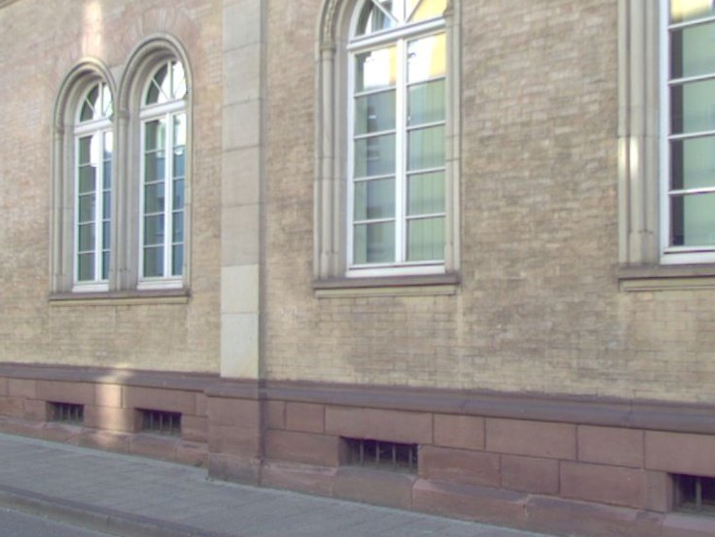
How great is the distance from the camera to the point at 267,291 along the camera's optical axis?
8.80 meters

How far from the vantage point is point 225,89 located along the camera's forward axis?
9178 millimetres

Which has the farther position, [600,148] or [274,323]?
[274,323]

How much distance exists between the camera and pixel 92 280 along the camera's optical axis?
12.2 m

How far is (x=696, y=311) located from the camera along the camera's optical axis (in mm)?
6219

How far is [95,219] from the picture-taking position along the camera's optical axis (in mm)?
11570

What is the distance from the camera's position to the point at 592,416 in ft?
21.4

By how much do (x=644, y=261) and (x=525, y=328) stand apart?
3.34 feet

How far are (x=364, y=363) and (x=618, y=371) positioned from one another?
2.24 metres

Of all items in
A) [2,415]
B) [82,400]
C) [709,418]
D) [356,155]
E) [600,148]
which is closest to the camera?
[709,418]

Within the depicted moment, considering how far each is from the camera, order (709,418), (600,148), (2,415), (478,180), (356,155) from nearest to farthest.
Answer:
1. (709,418)
2. (600,148)
3. (478,180)
4. (356,155)
5. (2,415)

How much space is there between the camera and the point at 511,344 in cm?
709

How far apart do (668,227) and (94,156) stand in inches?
289

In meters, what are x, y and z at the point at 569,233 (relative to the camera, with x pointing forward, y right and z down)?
(6.83, 1.48, -0.24)

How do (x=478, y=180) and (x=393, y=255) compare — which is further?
(x=393, y=255)

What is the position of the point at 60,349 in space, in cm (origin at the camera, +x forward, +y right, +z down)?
(1164, -366, 96)

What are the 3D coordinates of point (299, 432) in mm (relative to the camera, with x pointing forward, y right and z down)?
(8350, -515, 1388)

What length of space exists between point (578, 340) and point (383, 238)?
255 centimetres

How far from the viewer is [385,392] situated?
25.7 ft

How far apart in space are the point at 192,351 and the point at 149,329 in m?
0.79

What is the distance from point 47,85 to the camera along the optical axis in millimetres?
12038

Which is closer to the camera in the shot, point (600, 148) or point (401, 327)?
point (600, 148)

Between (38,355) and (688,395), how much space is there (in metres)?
8.42
